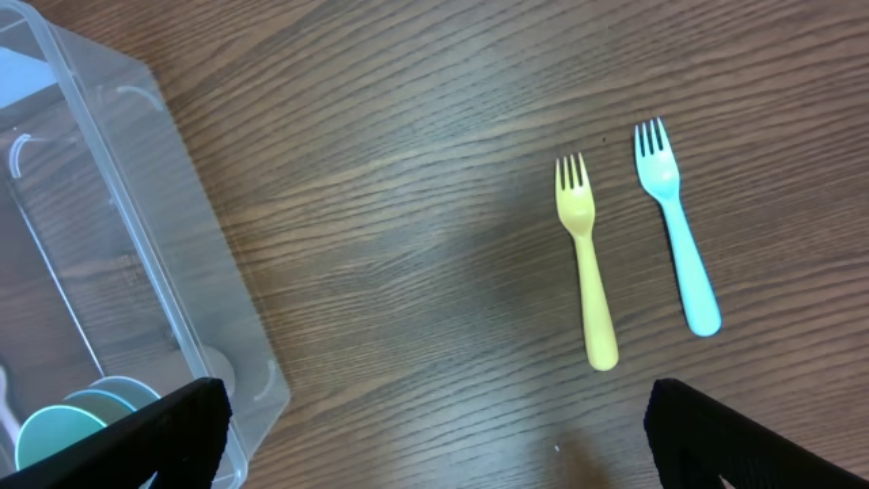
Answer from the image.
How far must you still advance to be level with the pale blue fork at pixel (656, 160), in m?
Approx. 0.223 metres.
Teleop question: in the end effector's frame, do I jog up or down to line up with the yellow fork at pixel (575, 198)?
Down.
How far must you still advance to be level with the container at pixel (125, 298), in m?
Approx. 0.244 metres.
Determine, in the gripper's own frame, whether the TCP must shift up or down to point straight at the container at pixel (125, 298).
Down.
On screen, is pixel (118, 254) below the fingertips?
No.
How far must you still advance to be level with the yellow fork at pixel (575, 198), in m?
Approx. 0.223 metres.
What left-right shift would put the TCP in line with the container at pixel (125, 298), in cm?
26.1 centimetres to the left.
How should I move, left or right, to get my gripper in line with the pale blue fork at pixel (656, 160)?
Right.
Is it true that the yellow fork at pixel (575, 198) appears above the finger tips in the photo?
Yes.
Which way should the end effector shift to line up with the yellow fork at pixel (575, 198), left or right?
Right.
